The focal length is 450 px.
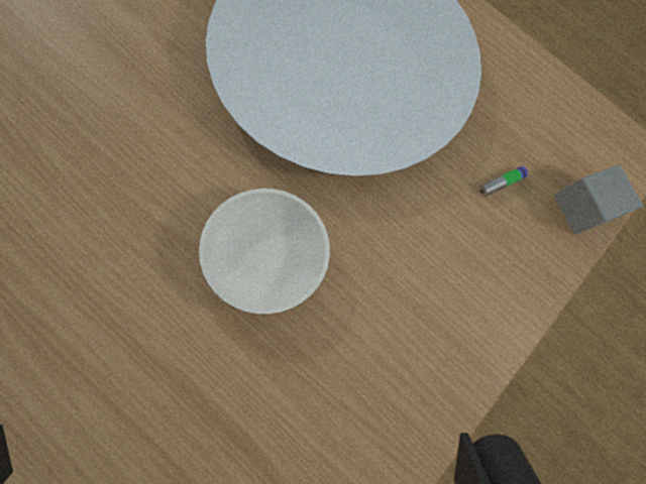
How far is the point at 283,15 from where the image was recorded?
0.403m

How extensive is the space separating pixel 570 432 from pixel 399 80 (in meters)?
1.074

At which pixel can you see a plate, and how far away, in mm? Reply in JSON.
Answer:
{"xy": [345, 78], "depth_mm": 394}

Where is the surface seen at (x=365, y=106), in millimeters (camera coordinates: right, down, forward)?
(37, -117, 389)

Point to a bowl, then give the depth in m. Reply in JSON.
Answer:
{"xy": [263, 251], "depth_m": 0.344}

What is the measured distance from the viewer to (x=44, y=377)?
30.8 cm

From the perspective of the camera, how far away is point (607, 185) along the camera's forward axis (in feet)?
1.163

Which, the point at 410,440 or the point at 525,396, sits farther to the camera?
the point at 525,396

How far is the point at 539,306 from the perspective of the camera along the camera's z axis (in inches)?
14.23

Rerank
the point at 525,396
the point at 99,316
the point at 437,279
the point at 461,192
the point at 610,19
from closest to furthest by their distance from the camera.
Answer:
the point at 99,316 → the point at 437,279 → the point at 461,192 → the point at 525,396 → the point at 610,19

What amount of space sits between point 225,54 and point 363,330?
249 mm

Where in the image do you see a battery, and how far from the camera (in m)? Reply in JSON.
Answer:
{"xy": [503, 180], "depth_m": 0.377}

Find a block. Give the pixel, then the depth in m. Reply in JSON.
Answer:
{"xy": [598, 199], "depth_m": 0.350}

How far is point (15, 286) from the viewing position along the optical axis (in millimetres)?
321

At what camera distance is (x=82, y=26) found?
38.4 centimetres

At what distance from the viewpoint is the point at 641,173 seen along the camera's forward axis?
0.406 m

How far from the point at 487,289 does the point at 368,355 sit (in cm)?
11.0

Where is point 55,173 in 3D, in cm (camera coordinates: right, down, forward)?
(-20.7, -5.3, 34.7)

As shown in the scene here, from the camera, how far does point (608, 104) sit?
423 millimetres

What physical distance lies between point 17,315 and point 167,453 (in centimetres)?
14.3
